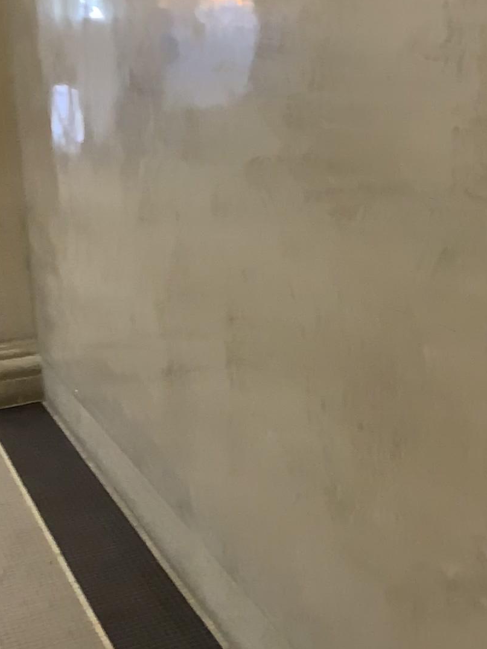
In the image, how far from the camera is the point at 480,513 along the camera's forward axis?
1489 mm

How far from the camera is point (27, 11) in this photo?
3653 millimetres

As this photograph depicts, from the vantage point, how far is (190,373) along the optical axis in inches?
99.2

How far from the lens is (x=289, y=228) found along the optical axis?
6.25 feet

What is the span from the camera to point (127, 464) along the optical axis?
324cm

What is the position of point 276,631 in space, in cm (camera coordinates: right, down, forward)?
(7, 71, 228)

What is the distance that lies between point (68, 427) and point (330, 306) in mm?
2405

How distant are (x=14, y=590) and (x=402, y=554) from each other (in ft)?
4.94

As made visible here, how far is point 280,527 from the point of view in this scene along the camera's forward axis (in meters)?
2.16

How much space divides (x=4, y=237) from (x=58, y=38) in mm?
1218

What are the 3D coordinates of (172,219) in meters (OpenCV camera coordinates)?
(-0.19, -0.27, 2.49)

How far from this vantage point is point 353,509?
1848 mm

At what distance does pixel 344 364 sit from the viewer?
1794 millimetres

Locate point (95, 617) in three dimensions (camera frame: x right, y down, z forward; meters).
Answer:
(-0.41, 0.80, 2.69)

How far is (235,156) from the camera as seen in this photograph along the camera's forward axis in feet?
6.81

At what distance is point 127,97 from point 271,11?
3.04 ft
